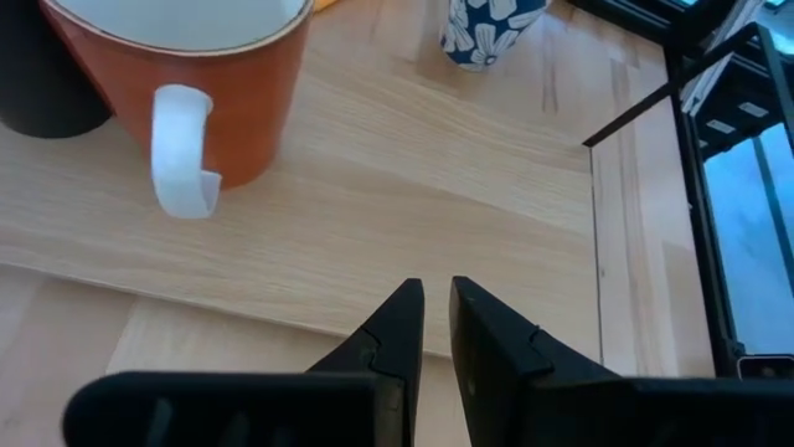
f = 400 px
### Spatially speaking, is the black tumbler on the right-hand side of the gripper?
a) No
b) Yes
a

### Relative to the white handle, is the gripper on the left side?
a) Yes
b) No
b

### I need the black tumbler at the blue-and-white flowered ceramic mug. Do I move it left or right in the picture?
a) right
b) left
a

### The white handle is fixed. To meet it, should the blue-and-white flowered ceramic mug go farther from the camera or closer to the camera? Pick one of those two.
a) closer
b) farther
a

### If a person carried the black tumbler to the blue-and-white flowered ceramic mug, would they be moving it farther from the camera or closer to the camera?
a) closer
b) farther
b

### Which vertical direction in the image is the blue-and-white flowered ceramic mug from the white handle? Pick up or down.
a) up
b) down
a

